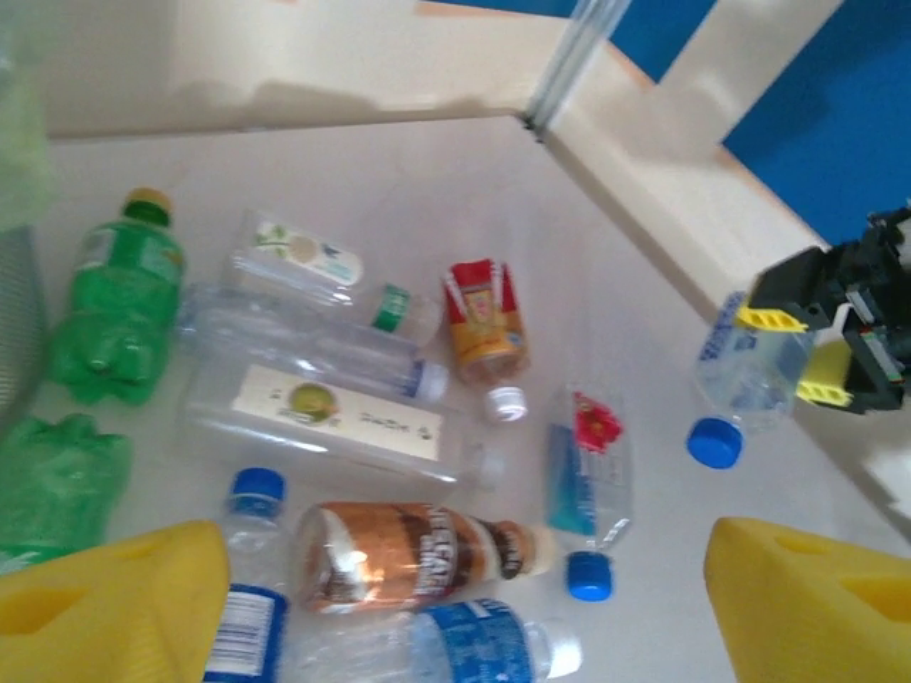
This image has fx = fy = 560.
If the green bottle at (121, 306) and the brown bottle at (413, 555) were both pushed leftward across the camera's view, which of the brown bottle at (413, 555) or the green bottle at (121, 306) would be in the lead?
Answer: the green bottle
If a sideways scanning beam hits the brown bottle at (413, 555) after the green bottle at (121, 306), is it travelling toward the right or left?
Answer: right
